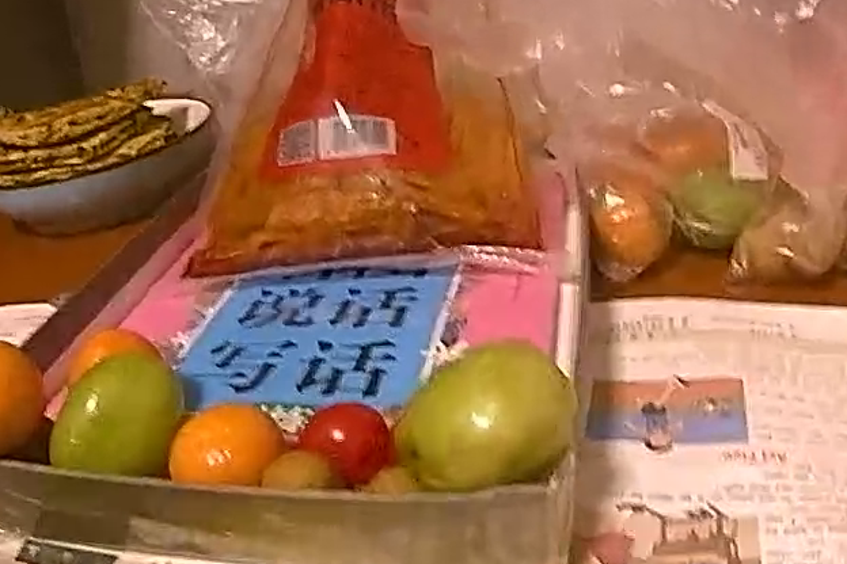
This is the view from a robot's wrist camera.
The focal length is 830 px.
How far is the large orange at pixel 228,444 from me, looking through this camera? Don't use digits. Twenty-six centimetres.
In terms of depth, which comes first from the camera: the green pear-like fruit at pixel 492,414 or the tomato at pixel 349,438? The green pear-like fruit.
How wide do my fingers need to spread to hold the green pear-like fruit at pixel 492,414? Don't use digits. Five centimetres.
